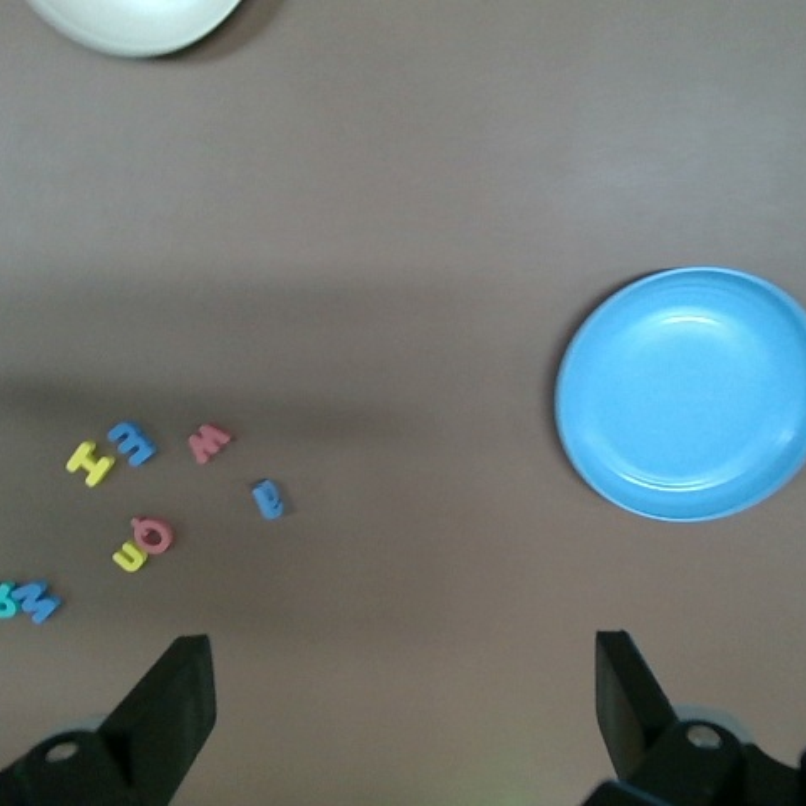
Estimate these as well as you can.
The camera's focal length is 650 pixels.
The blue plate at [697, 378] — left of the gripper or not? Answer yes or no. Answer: No.
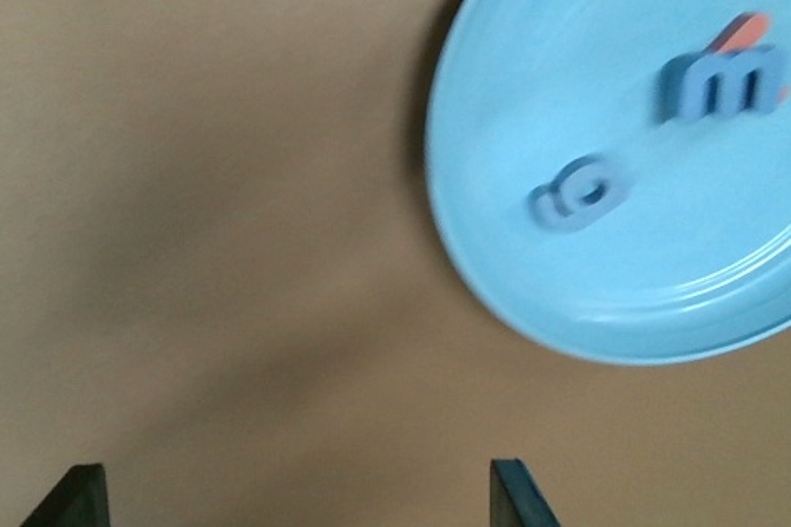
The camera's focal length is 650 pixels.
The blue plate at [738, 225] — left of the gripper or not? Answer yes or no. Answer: No.
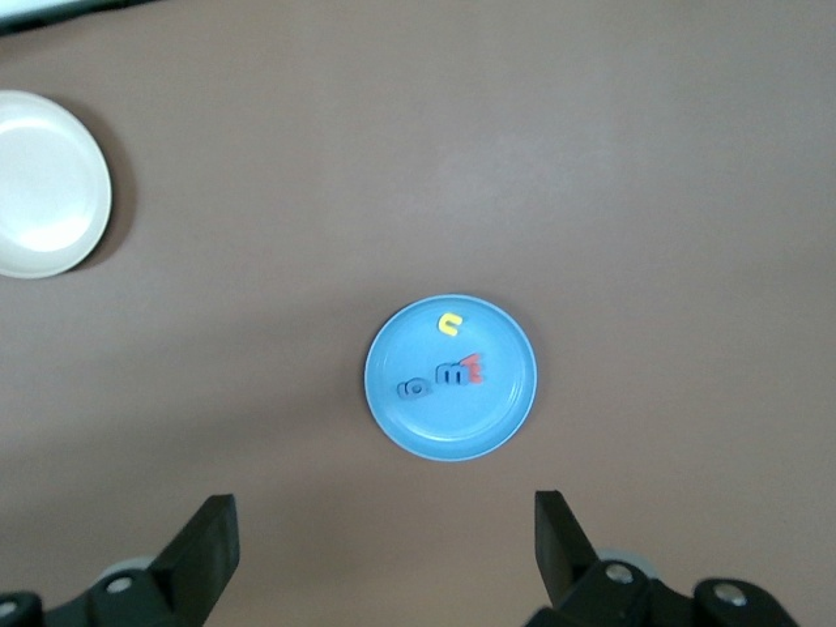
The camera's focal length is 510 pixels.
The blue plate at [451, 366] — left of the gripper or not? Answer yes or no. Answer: No.
